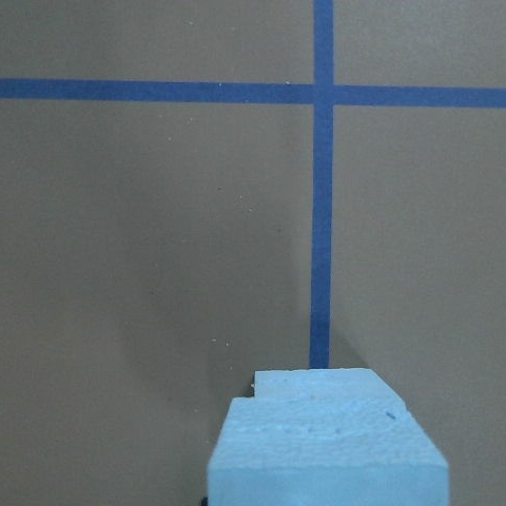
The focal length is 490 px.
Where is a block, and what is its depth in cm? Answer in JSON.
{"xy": [345, 445], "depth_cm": 13.2}
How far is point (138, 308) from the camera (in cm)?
24.6
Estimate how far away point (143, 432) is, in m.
0.25
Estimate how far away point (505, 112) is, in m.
0.25
